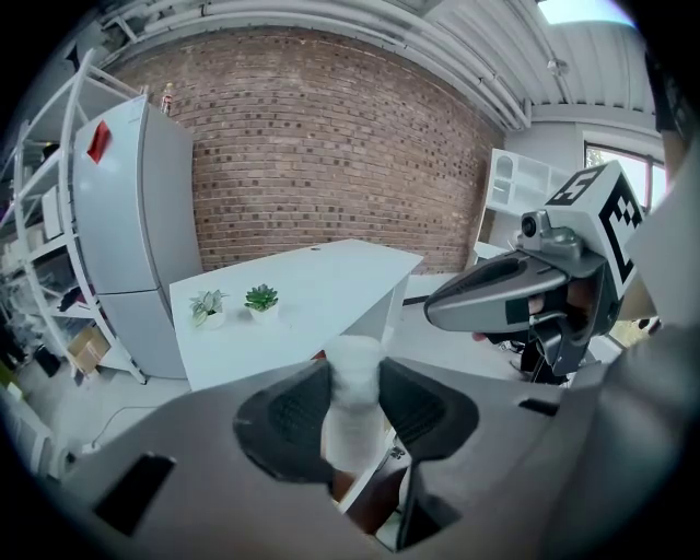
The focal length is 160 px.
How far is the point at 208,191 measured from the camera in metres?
0.853

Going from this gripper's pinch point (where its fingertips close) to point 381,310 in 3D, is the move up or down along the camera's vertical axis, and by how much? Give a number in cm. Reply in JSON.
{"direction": "down", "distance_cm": 13.7}

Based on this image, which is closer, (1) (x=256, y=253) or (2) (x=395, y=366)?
(2) (x=395, y=366)

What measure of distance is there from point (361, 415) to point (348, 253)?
2.965ft

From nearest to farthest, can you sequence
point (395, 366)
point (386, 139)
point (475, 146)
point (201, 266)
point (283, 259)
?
point (395, 366) → point (283, 259) → point (201, 266) → point (386, 139) → point (475, 146)

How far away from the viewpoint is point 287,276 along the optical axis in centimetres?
60.3

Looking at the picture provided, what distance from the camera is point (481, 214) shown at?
5.143 feet

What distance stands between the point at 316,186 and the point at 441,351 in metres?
1.672

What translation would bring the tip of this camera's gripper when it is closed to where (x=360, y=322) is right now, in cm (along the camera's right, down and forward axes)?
(5.6, 24.5, 100.0)

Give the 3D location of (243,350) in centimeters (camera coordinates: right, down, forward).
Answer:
(-21.3, 14.3, 27.9)

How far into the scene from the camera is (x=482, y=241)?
208.1 cm

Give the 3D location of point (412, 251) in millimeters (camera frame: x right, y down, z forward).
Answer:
(652, -292, 1671)

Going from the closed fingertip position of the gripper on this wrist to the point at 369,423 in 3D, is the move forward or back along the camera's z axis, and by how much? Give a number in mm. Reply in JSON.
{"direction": "back", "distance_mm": 20}

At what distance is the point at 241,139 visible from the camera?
79.0 centimetres

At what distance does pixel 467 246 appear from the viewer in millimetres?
1995

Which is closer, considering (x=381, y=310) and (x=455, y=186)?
(x=381, y=310)

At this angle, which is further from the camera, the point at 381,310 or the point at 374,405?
the point at 381,310

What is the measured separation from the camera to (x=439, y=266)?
75.98 inches

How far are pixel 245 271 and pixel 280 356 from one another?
466 mm

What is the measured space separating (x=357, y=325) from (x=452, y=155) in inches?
76.21

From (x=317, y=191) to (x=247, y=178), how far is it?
0.506m

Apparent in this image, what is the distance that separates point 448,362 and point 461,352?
0.204m

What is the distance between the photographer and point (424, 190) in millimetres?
1422

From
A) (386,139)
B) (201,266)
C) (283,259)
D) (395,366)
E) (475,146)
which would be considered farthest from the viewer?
(475,146)

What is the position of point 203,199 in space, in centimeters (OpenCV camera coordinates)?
(-102.3, -55.2, 86.1)

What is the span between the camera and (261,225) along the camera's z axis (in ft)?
3.590

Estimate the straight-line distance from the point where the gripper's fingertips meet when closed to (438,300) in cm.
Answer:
7.3
